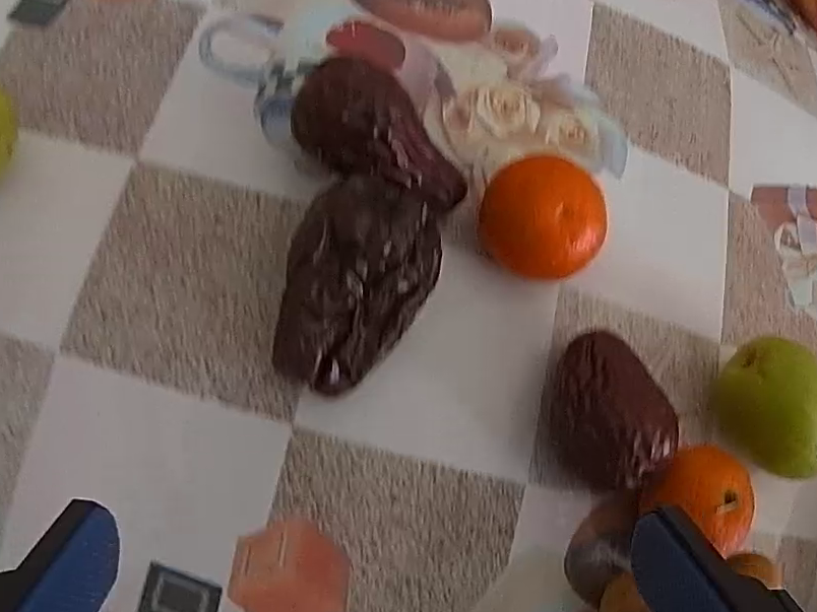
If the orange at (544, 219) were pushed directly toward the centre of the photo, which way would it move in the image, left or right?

left

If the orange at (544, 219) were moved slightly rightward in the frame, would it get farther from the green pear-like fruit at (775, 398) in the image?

no

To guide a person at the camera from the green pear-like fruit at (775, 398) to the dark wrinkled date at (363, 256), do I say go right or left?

left

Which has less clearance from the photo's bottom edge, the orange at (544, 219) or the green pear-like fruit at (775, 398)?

the green pear-like fruit

